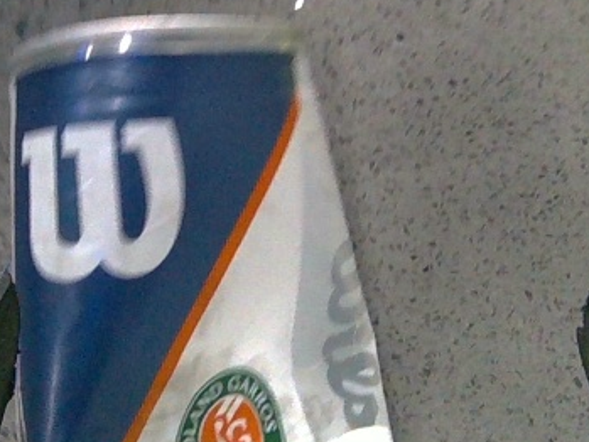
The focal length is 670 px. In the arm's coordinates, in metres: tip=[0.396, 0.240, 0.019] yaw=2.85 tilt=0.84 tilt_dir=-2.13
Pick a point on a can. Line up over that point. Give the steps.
Can: at (184, 304)
Spot straight below the gripper: (219, 303)
Offset right in the image ≈ -0.008 m
Offset up in the image ≈ -0.001 m
Image right, in the arm's axes = (cos(yaw), sin(yaw)) = (cos(2.85), sin(2.85)) = (-0.958, 0.287)
Image up, in the arm's axes = (-sin(yaw), cos(yaw)) = (-0.287, -0.958)
Move = offset right × image right + offset up × image up = -0.008 × (-0.958, 0.287) + (-0.001) × (-0.287, -0.958) = (0.008, -0.001) m
Target = tip + move = (0.396, 0.240) + (0.008, -0.001) = (0.404, 0.239) m
Length of the move = √(0.008² + (-0.001)²) = 0.008 m
Lined up before the move (within 0.02 m)? 0.008 < 0.02, so yes
